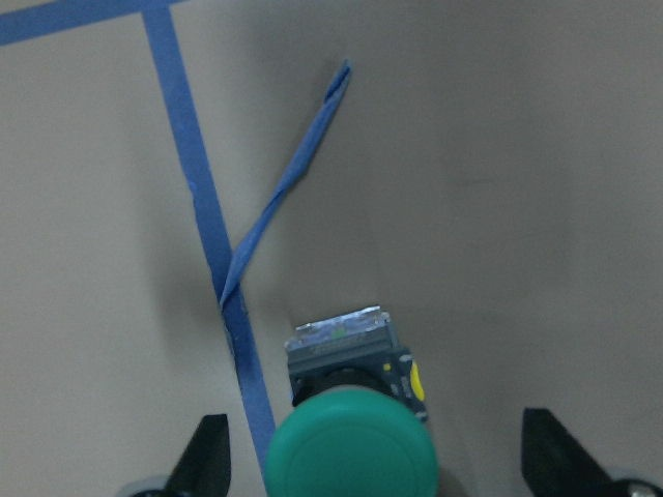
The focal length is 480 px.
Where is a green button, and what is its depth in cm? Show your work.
Location: (348, 442)
Endpoints: (271, 443), (431, 443)
Apparent size = 431 - 271 = 160 px
True size ≈ 3.5 cm
Distance from the camera = focal length · true size / apparent size = 480 · 3.5 / 160 = 10.5 cm
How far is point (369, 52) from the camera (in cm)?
16.4
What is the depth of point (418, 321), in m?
0.178
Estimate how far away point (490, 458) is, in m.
0.186
